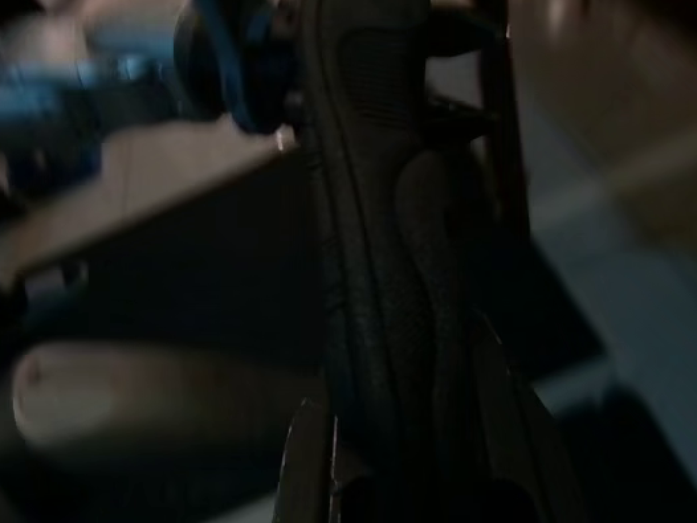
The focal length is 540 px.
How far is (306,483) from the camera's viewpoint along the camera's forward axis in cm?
6.9

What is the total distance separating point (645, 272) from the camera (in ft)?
2.844

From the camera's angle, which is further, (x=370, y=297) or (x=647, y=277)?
(x=647, y=277)

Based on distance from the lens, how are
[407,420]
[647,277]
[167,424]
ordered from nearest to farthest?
[407,420] → [167,424] → [647,277]

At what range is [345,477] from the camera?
6.9cm

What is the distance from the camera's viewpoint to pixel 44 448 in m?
0.357

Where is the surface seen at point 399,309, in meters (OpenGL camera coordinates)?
(0.008, -0.007, -0.081)

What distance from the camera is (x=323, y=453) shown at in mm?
71

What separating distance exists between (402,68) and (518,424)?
0.075 m

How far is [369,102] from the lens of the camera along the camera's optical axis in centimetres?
10.1

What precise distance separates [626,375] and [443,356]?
0.841 m

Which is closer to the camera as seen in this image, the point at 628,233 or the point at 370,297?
the point at 370,297

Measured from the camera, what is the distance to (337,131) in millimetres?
92

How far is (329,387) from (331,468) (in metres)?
0.010

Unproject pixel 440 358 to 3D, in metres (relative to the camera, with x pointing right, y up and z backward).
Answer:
(0.013, -0.013, -0.074)

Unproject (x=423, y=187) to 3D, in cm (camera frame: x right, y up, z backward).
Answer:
(1.3, 1.2, -8.9)

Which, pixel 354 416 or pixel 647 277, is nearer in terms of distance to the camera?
pixel 354 416

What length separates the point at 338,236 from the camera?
8.2 cm

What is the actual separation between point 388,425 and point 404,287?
0.068 feet

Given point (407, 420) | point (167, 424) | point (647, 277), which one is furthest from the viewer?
point (647, 277)

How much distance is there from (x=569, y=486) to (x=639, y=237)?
0.956 meters

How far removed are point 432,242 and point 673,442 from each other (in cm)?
81.0

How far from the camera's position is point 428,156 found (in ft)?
0.311
